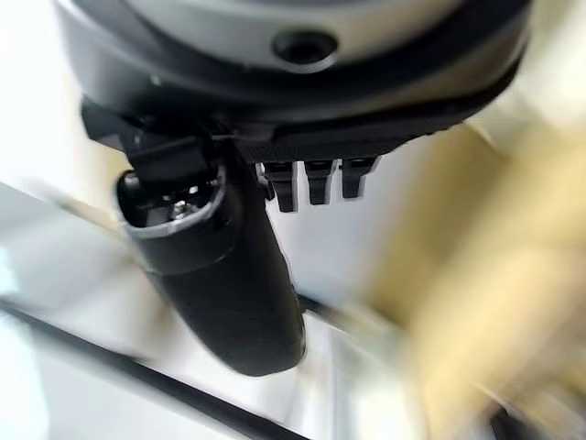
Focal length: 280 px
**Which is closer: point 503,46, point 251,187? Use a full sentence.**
Of point 503,46 and point 251,187, nearest the camera position is point 503,46.

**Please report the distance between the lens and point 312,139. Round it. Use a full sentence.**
From the viewpoint of this photo, point 312,139 is 7 centimetres away.

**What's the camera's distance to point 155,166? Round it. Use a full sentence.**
Relative to the camera, point 155,166 sits at a depth of 6 centimetres.

